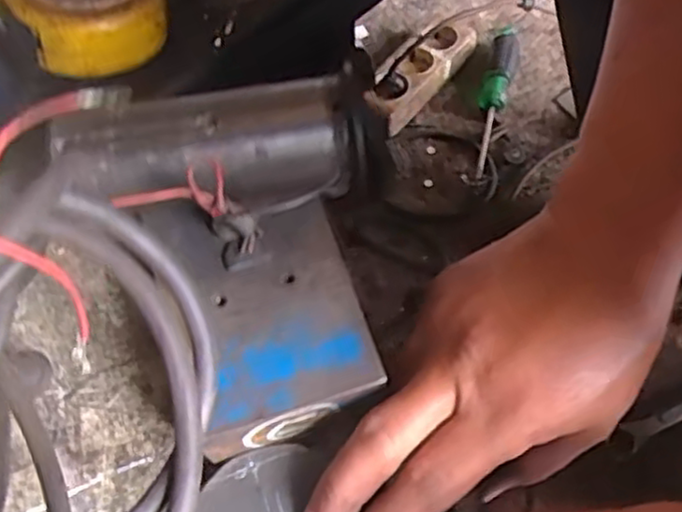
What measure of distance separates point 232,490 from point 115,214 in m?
0.14

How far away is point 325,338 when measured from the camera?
297 mm

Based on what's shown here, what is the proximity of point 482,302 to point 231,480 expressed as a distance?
0.427ft

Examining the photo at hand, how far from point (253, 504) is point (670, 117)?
9.24 inches

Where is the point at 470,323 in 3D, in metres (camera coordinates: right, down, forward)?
(0.051, 0.027, 0.282)

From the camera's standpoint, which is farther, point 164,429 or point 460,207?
point 460,207

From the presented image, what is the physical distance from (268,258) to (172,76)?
0.13 m

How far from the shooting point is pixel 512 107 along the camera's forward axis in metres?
0.78

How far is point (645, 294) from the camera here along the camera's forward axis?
11.23 inches

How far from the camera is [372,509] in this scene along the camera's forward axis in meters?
0.28

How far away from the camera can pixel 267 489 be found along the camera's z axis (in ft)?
0.99

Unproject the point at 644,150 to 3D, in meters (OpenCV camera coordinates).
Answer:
(0.124, -0.043, 0.293)

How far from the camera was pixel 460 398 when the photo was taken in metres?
0.27

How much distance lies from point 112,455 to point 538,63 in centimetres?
65.6

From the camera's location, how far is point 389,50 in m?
0.79

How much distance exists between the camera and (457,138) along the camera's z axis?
76.2cm

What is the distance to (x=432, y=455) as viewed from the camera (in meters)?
0.27

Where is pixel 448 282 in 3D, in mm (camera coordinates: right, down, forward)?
(46, 11, 308)

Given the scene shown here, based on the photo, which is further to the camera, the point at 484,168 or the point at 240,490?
the point at 484,168

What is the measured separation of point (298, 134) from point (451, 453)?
0.14 m

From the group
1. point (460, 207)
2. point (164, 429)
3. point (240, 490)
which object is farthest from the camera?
point (460, 207)

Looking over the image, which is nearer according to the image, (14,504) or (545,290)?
(545,290)

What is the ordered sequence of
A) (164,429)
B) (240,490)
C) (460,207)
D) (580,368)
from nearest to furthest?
(580,368), (240,490), (164,429), (460,207)
